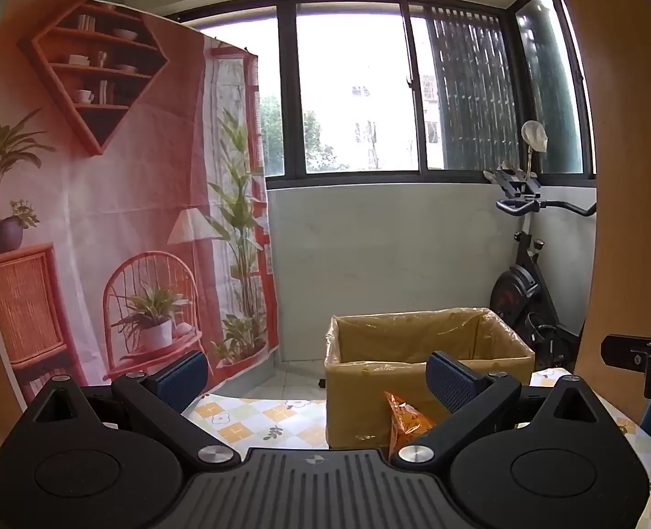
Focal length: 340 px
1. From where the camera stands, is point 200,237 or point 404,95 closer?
Point 200,237
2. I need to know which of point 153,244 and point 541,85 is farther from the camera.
Point 541,85
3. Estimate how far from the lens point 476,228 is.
5.4 feet
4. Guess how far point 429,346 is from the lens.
1.7 feet
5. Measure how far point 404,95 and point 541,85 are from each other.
2.7 feet
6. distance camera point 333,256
5.3 feet
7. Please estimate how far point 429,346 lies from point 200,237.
2.8 feet
